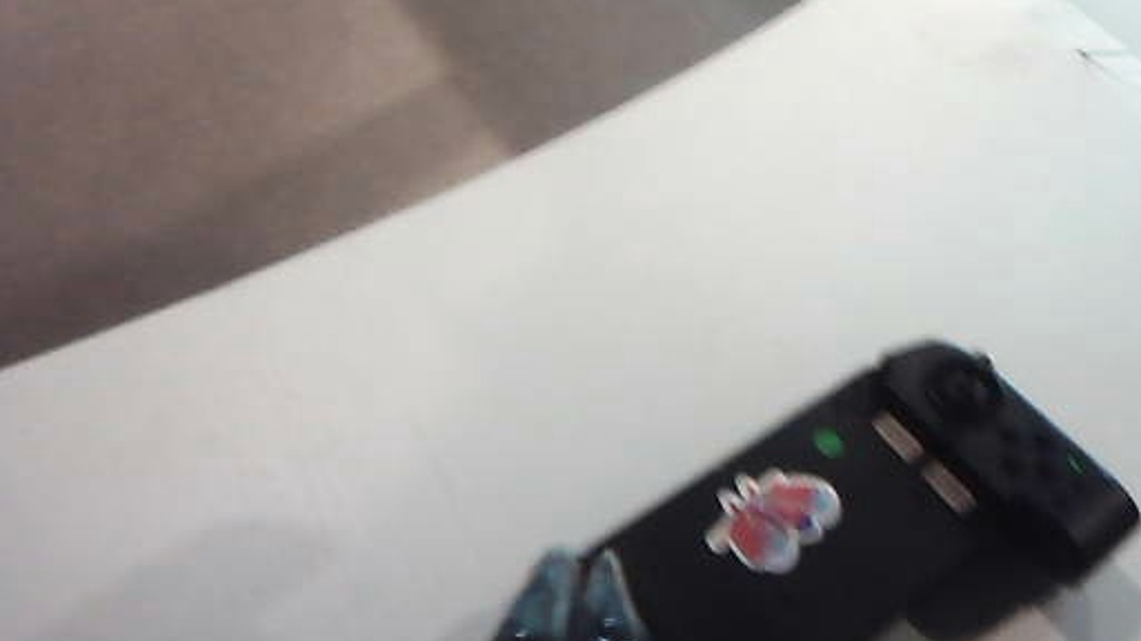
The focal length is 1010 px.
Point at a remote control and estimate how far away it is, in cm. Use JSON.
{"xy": [837, 546], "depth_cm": 34.9}
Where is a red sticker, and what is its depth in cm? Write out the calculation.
Position in the image: (770, 517)
Edges: (722, 503), (821, 536)
Span in pixels = √((821 - 722)² + (536 - 503)²) = 104 px
Real span ≈ 3.6 cm
Distance = focal length · real span / span in pixels = 1010 · 3.6 / 104 = 35.0 cm
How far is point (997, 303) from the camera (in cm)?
47.1
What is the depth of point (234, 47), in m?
1.295
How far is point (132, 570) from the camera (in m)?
0.327
